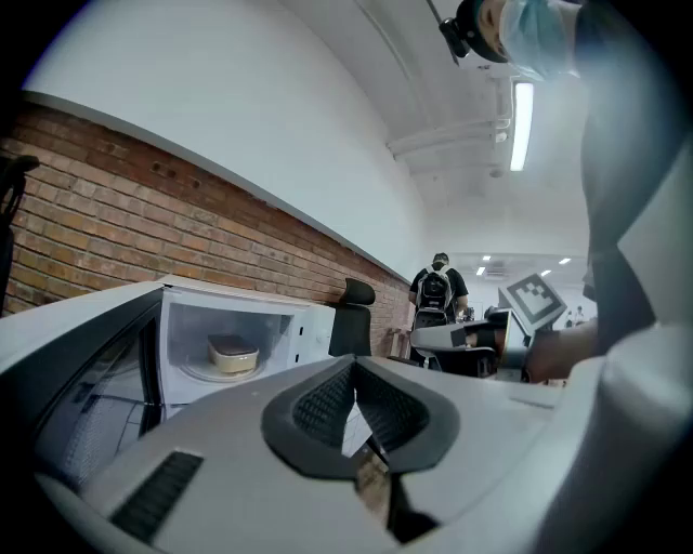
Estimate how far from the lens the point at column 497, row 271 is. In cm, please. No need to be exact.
Approximately 324 cm.
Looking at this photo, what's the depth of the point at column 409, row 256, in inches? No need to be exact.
Depth: 88 in.
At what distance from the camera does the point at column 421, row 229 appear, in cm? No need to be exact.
Its depth is about 279 cm.
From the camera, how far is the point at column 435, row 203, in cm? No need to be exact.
That's 287 cm.
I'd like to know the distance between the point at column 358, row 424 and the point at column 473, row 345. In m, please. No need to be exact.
It's about 0.41 m.
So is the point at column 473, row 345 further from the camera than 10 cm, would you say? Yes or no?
Yes.
